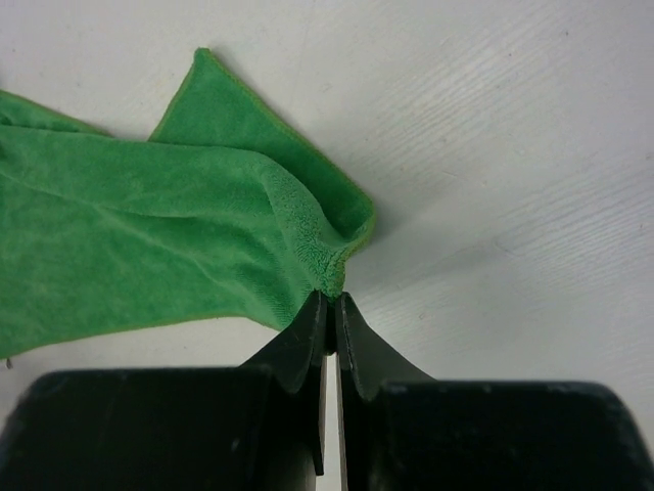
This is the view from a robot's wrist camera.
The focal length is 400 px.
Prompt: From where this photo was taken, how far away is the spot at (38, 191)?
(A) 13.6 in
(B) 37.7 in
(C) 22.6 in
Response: (A) 13.6 in

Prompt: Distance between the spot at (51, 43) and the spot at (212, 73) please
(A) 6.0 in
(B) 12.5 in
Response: (A) 6.0 in

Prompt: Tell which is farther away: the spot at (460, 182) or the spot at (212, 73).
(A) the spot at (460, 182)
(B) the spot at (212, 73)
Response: (B) the spot at (212, 73)

